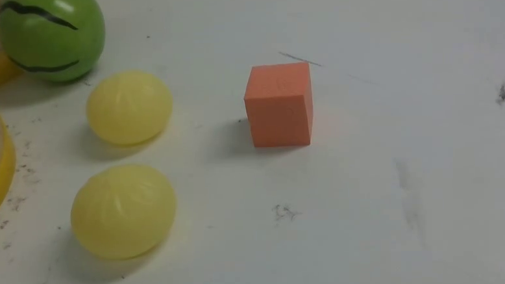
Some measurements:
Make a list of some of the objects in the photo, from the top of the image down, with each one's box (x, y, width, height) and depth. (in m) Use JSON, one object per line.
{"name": "orange cube block", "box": [244, 62, 69, 85], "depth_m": 0.329}
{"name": "yellow round object", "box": [87, 71, 86, 74], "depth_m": 0.358}
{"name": "yellow round object", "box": [71, 164, 106, 95], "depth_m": 0.287}

